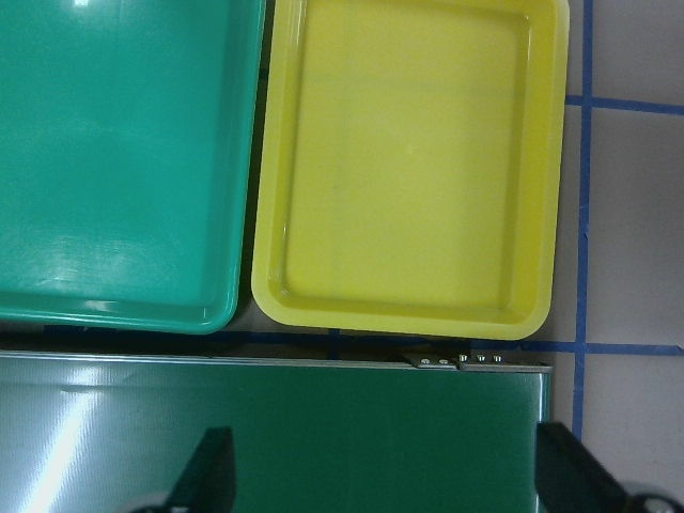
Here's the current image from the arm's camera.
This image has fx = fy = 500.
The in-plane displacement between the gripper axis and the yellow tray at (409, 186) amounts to 5 cm to the right and 9 cm up.
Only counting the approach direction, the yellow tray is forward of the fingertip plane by 31 cm.
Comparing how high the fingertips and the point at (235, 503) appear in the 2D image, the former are higher.
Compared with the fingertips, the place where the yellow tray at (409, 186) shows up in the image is higher.
